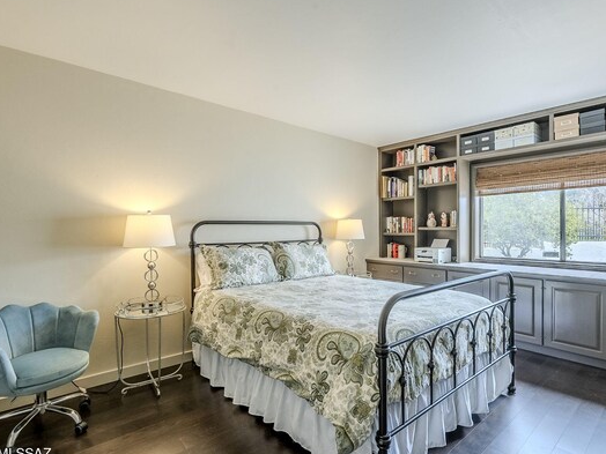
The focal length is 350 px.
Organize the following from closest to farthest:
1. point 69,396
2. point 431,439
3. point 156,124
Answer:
point 431,439
point 69,396
point 156,124

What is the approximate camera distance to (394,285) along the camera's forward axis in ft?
10.3

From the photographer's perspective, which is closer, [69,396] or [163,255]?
[69,396]

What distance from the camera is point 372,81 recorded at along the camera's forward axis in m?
2.97

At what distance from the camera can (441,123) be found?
410 centimetres

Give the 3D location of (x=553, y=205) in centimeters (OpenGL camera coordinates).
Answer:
(286, 25, -379)

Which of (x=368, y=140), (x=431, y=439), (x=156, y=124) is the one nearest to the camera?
(x=431, y=439)

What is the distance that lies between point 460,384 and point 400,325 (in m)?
0.66

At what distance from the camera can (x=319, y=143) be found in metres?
4.56

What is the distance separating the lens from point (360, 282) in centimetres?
337

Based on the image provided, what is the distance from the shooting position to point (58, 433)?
2289 mm

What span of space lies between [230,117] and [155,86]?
77 centimetres

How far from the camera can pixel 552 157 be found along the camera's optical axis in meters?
3.73

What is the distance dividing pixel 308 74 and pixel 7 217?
2499mm

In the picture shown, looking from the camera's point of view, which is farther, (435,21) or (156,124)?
(156,124)

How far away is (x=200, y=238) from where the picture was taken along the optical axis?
3540 mm

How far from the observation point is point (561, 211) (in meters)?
3.72

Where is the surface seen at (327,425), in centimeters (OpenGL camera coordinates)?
(14, -107, -184)

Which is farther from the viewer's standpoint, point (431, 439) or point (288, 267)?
point (288, 267)

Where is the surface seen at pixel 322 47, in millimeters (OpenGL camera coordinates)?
(141, 1265, -2446)

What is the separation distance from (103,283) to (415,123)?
367 cm

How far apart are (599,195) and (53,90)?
16.7ft

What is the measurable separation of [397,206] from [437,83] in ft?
8.83
